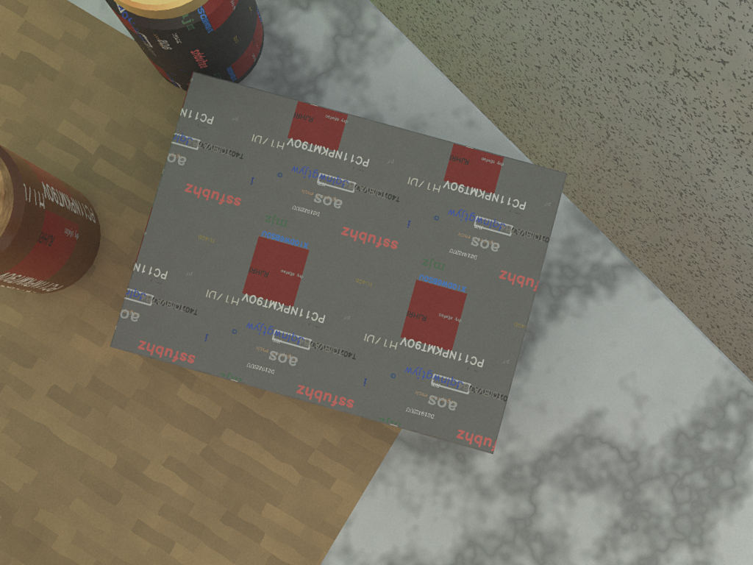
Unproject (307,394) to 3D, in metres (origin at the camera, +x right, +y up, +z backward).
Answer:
(-0.037, -0.060, -0.498)

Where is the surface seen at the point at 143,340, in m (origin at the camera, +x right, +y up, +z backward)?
(-0.125, -0.031, -0.501)

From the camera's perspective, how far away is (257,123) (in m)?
0.511

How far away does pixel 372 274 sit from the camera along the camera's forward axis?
50.4 cm

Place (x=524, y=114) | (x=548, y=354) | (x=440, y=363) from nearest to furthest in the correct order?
(x=440, y=363) → (x=548, y=354) → (x=524, y=114)

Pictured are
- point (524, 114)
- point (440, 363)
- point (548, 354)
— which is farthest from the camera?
point (524, 114)

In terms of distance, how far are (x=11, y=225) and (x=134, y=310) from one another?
88 mm

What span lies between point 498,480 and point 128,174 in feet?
0.953

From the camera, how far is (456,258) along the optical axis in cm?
50.4

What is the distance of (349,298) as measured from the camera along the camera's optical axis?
0.503 m

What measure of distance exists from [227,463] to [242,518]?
3.4 cm

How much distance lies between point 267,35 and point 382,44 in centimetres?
7.1

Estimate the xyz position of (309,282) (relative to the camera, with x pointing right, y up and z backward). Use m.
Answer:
(-0.036, 0.000, -0.503)

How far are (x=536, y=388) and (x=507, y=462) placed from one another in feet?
0.156

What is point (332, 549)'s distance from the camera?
1.806 feet

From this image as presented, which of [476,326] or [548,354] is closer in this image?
[476,326]

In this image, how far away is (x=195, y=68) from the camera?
20.43 inches

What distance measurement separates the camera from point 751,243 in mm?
733

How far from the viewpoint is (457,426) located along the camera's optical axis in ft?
1.630

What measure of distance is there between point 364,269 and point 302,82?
142mm

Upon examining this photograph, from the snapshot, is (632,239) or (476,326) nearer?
(476,326)

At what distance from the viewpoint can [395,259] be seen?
0.504 metres
